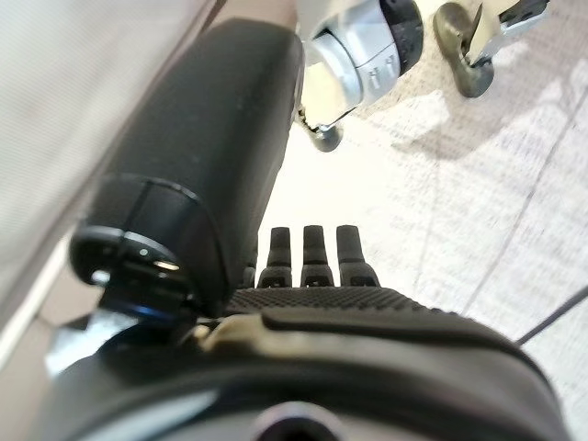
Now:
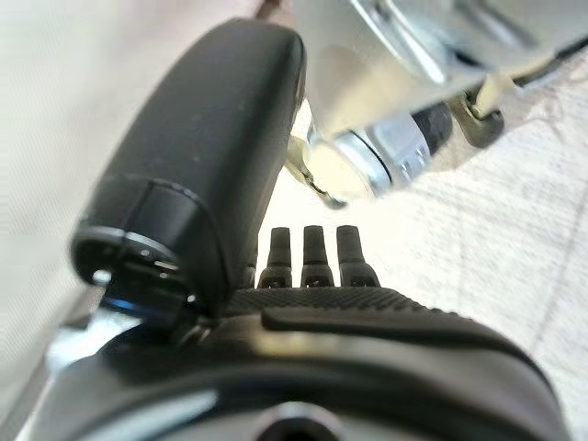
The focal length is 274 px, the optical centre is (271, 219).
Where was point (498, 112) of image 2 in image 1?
[489, 61]
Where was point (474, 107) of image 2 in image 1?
[467, 53]
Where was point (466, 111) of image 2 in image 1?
[459, 57]
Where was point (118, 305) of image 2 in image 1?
on the gripper
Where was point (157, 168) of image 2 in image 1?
on the gripper
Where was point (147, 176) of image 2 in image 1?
on the gripper
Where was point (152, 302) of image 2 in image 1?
on the gripper
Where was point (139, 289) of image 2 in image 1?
on the gripper
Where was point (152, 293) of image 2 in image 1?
on the gripper
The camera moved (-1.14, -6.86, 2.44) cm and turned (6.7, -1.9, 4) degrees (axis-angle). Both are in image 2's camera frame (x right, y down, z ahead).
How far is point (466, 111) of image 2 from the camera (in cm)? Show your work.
Match in image 1: (459, 57)
Lens distortion: small
Without the rotation = (459, 57) rotated by (-6.7, 1.9, -4) degrees = (450, 82)
Shift in y = 82 − 111 = -29 px
Pixels from centre = 82 − 219 = -137 px
Depth = (focal length × move down − pixels from centre × move ahead) ÷ shift = (274 × (-6.86) − (-137) × 2.44) ÷ (-29) = (-1879.64 − (-334.28)) ÷ (-29) = -1545.36 ÷ (-29) = 53.3 cm
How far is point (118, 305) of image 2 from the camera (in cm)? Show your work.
Match in image 1: it moves with the camera, so can't triangulate
Estimated depth ≈ 5.4 cm
